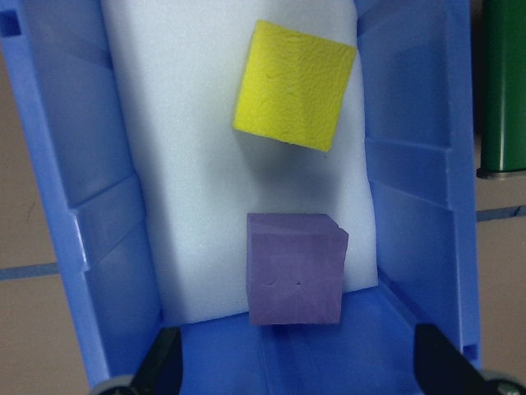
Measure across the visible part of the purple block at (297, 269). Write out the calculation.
Actual size ~ 6.0 cm
Edge pixels: (246, 269), (343, 269)
Size in pixels = 343 - 246 = 97 px
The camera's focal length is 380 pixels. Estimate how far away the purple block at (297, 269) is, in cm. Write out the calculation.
Distance from the camera = focal length * actual size / size in pixels = 380 * 6.0 / 97 = 23.5 cm
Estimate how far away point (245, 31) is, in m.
0.258
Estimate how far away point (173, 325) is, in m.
0.290
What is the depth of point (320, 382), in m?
0.224
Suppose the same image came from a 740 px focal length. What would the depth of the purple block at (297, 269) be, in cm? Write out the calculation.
Distance from the camera = focal length * actual size / size in pixels = 740 * 6.0 / 97 = 45.8 cm
